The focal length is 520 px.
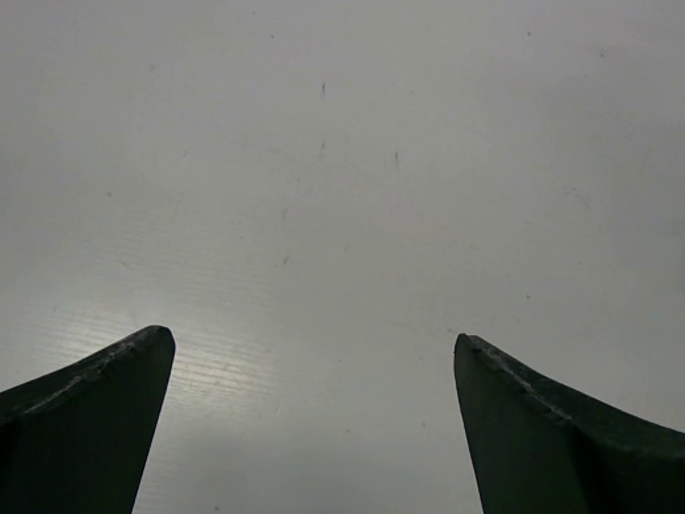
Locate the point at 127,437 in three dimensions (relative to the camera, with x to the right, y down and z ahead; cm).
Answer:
(-5.0, 4.2, 11.8)

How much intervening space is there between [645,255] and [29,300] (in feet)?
1.673

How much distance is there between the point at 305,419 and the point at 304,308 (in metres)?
0.082

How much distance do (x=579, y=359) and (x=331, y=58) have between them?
33.3 cm

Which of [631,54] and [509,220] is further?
[631,54]

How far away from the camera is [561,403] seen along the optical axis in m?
0.091

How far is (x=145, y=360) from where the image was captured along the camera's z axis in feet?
0.421

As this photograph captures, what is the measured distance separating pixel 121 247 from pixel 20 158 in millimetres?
100

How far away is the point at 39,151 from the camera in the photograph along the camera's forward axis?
15.10 inches

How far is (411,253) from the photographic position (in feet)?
1.399

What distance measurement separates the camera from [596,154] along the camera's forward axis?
19.63 inches

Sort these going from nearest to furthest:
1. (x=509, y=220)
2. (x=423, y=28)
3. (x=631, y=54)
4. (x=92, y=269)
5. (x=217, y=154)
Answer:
(x=92, y=269)
(x=217, y=154)
(x=509, y=220)
(x=423, y=28)
(x=631, y=54)

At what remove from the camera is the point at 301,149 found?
0.432 metres

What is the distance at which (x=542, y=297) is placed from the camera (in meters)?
0.441

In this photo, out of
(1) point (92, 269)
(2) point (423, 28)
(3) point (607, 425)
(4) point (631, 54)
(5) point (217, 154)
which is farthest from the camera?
(4) point (631, 54)

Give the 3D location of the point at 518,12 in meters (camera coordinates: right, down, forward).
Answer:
(0.174, -0.241, 0.528)

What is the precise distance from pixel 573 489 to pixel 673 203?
0.518m

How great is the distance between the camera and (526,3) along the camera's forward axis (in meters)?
0.534

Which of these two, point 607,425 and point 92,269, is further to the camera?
point 92,269

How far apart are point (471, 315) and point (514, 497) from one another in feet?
1.086

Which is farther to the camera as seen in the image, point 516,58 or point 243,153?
point 516,58

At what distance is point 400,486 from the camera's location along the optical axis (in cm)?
37.1

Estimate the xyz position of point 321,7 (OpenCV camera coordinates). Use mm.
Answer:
(-19, -224, 477)
